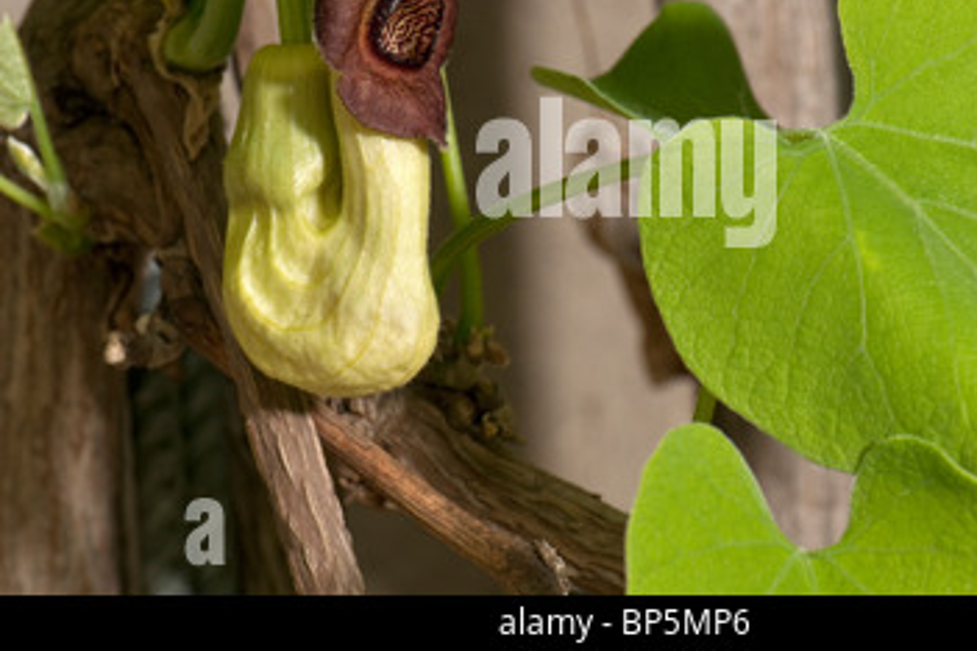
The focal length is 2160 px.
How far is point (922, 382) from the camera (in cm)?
24.0
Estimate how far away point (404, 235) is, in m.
0.233
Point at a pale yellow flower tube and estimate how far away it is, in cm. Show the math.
Position in the image: (324, 235)
Edges: (285, 45), (360, 393)
Size in the image = √((360 - 285)² + (393 - 45)²) = 356 px
Actual size ≈ 3.9 cm
Distance from the camera = focal length · actual size / size in the image = 2160 · 3.9 / 356 = 23.7 cm
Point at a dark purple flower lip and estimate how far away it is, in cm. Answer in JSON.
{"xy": [388, 31], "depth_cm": 23.3}
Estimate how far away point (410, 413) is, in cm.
26.1
